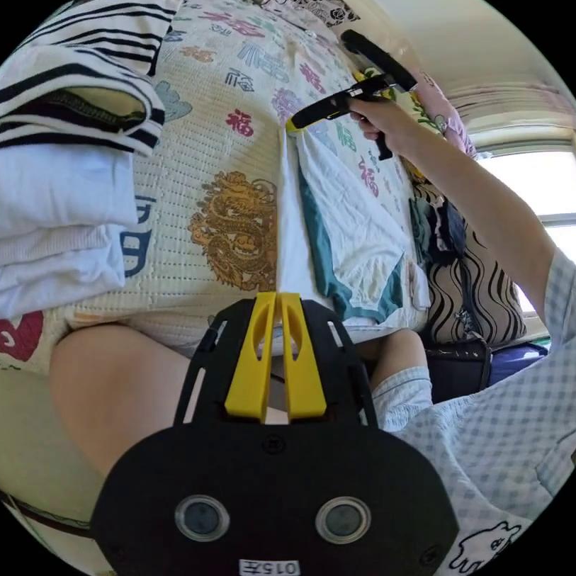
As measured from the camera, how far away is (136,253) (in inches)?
7.07

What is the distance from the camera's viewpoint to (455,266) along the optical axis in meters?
1.227

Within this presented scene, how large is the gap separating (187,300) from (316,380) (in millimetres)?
199

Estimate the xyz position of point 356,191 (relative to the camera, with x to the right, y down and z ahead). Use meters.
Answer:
(0.217, -0.300, 0.561)

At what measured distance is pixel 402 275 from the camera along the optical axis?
0.808m

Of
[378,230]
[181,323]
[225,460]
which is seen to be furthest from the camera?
[378,230]

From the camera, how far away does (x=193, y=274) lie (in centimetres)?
22.7

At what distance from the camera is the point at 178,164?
0.743ft

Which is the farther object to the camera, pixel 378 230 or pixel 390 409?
pixel 378 230

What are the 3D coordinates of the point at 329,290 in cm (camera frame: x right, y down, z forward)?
(8.6, 0.6, 40.4)

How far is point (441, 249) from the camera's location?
108.6cm

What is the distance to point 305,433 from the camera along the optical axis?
49mm

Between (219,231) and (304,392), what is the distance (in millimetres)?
253

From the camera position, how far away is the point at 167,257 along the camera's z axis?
8.11 inches

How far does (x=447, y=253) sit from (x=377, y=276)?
0.986 meters

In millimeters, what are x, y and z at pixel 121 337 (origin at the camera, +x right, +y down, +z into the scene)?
(-181, 54, 166)

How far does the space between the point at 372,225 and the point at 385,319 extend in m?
0.317

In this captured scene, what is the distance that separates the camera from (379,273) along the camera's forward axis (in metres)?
0.610

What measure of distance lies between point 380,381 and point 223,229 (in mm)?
720

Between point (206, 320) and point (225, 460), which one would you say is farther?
point (206, 320)

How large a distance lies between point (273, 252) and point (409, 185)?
166.1 cm

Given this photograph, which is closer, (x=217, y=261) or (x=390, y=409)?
(x=217, y=261)

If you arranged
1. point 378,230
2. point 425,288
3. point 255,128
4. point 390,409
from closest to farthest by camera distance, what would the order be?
point 255,128 < point 390,409 < point 378,230 < point 425,288
